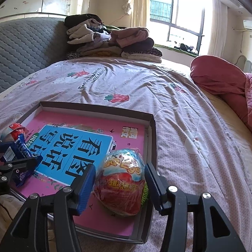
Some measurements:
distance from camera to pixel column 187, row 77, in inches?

22.6 inches

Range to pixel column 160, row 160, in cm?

19.0 centimeters

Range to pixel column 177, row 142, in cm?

22.6 centimeters

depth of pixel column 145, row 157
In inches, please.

7.3 inches

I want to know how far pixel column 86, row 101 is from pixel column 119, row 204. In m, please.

0.291 meters

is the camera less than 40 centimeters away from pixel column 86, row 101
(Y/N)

Y

